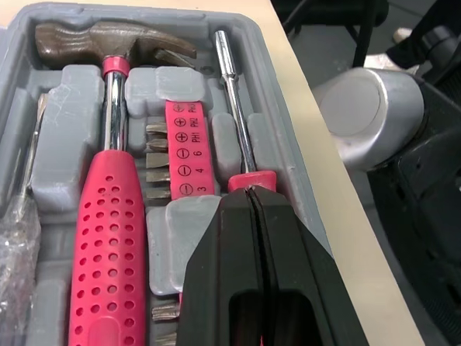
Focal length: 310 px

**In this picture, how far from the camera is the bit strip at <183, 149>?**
12.0 cm

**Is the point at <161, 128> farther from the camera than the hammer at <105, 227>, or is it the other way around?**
The point at <161, 128>

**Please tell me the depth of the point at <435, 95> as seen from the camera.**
24.2 cm

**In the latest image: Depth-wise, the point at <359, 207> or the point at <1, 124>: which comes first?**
The point at <1, 124>

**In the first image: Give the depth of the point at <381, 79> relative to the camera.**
24.4 cm

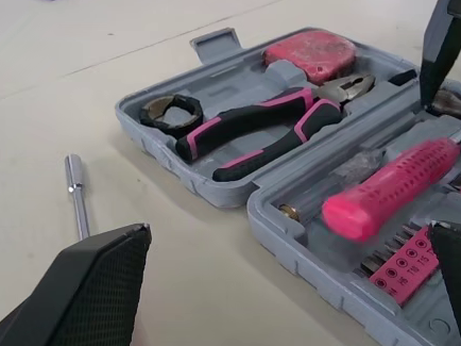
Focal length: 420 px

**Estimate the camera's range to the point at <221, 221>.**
22.0 cm

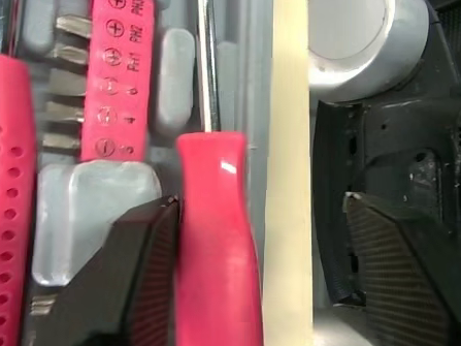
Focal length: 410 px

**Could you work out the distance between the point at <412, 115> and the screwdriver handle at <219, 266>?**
17.9 cm

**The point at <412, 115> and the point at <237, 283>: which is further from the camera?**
The point at <412, 115>

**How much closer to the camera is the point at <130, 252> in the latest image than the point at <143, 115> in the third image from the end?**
5.4 cm

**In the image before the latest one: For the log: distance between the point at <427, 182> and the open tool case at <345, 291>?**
7.4 cm

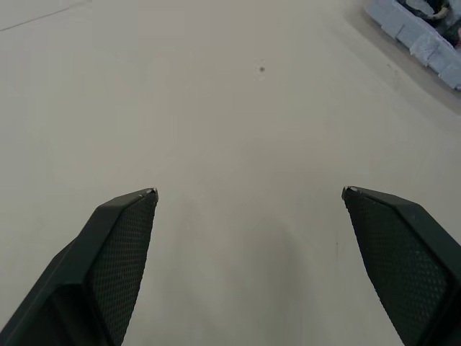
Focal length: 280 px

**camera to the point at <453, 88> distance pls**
18.4 cm

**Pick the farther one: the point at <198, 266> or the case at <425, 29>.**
The case at <425, 29>

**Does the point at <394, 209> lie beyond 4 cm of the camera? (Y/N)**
Y

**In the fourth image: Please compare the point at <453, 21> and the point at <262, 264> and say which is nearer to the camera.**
The point at <262, 264>

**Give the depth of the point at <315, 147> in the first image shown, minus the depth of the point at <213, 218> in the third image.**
4.3 cm

